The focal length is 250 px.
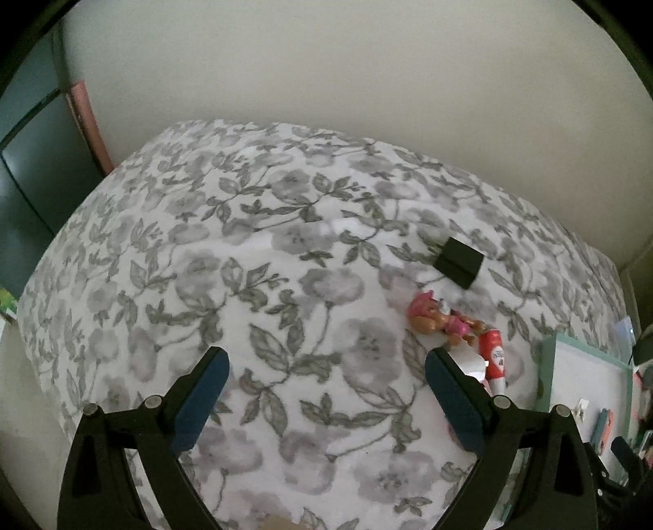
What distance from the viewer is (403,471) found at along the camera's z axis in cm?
16.9

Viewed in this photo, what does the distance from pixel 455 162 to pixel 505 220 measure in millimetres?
162

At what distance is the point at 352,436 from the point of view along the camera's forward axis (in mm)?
190

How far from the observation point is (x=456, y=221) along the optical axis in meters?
0.320

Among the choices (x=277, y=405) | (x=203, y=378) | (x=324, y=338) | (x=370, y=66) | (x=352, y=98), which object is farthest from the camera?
(x=352, y=98)

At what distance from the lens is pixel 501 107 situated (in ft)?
0.928

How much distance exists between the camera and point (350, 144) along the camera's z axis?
0.419 m

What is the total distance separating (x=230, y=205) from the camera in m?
0.334

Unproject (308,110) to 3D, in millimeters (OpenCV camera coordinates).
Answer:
(-37, -366, 451)

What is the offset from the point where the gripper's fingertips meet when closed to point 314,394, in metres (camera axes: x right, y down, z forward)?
(-0.009, 0.068, 0.079)

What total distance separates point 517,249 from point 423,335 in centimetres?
22.6

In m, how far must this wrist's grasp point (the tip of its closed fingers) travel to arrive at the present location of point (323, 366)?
0.103

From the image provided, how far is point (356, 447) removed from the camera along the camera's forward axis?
0.603ft

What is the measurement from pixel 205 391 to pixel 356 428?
159 millimetres

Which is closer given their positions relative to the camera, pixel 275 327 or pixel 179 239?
pixel 275 327

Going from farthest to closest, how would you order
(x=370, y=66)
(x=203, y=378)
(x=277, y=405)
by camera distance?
(x=370, y=66)
(x=277, y=405)
(x=203, y=378)

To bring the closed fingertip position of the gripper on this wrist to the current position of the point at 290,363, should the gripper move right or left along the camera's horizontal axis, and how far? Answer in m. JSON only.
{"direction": "left", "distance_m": 0.032}

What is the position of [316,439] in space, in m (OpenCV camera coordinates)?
(-0.008, 0.140, 0.188)

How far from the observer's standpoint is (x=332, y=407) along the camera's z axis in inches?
8.01

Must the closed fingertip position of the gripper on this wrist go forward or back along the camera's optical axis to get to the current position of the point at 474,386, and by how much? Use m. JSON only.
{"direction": "back", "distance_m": 0.055}

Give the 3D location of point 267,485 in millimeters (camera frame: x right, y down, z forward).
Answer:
(-51, 182, 162)

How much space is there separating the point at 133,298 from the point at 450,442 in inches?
15.55

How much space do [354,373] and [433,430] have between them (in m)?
0.098

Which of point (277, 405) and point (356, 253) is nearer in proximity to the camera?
point (277, 405)

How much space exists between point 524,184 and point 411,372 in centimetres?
45.7

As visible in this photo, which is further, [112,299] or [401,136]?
[401,136]

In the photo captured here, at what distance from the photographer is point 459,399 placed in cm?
7.5
